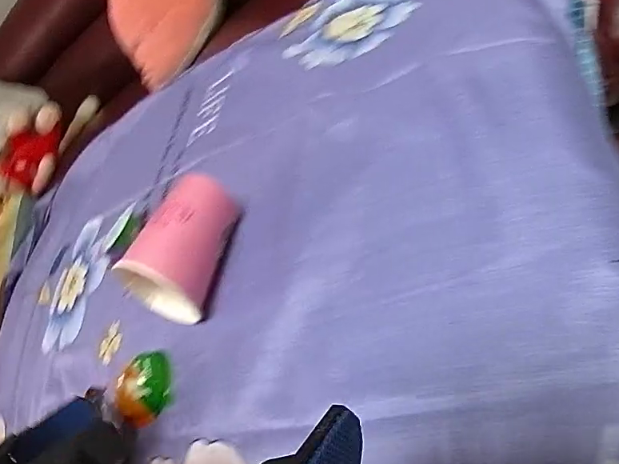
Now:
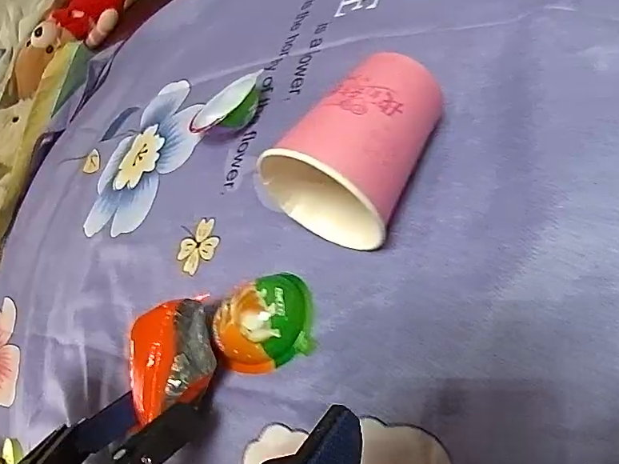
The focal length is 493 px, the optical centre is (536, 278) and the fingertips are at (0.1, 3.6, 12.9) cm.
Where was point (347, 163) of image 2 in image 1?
[161, 263]
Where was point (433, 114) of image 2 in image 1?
[226, 211]
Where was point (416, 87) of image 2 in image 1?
[205, 196]
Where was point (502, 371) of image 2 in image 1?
[266, 392]
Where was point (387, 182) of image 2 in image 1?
[192, 270]
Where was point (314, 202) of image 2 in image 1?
[163, 294]
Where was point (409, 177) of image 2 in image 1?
[218, 262]
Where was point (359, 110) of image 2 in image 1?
[165, 223]
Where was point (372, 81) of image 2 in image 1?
[176, 199]
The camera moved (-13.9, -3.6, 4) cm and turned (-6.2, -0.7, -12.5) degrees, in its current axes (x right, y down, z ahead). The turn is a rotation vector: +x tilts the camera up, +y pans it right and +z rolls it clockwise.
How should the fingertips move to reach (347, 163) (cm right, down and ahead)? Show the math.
In image 1: (161, 263)
Lens distortion: too large to triangulate
Depth ≈ 19.2 cm
Right of the camera ≈ -7.9 cm
Down from the camera ≈ -4.8 cm
From the fingertips = (right, down, depth) - fingertips = (-7.9, -4.8, 19.2) - (0.1, 3.6, 12.9) = (-8.0, -8.4, 6.3) cm
Between the fingers? no
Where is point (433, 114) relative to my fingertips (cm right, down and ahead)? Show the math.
In image 1: (226, 211)
Lens distortion: too large to triangulate
Depth ≈ 24.1 cm
Right of the camera ≈ -5.3 cm
Down from the camera ≈ -8.5 cm
From the fingertips = (right, down, depth) - fingertips = (-5.3, -8.5, 24.1) - (0.1, 3.6, 12.9) = (-5.4, -12.1, 11.2) cm
Between the fingers? no
